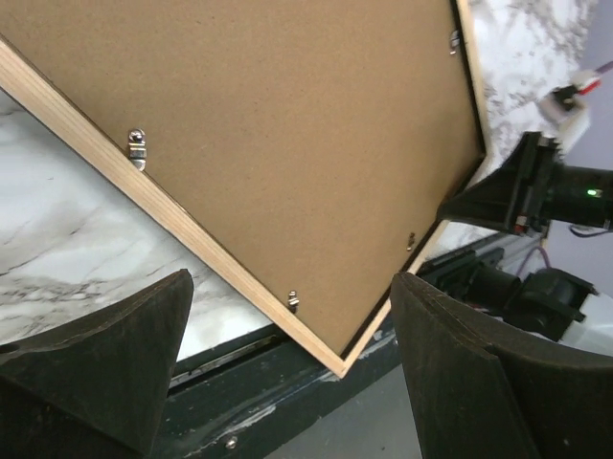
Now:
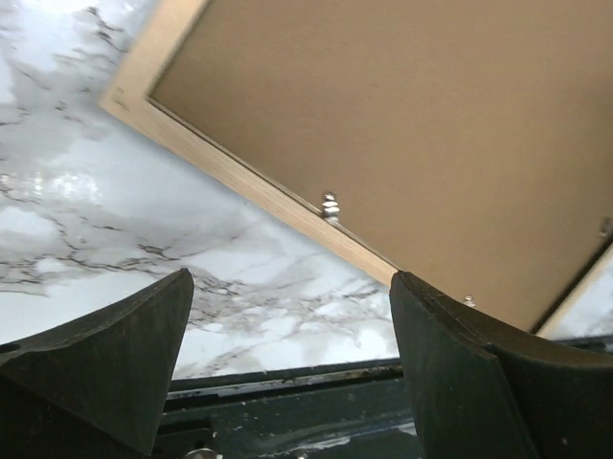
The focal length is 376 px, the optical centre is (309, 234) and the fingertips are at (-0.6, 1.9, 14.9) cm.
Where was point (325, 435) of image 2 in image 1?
[249, 411]
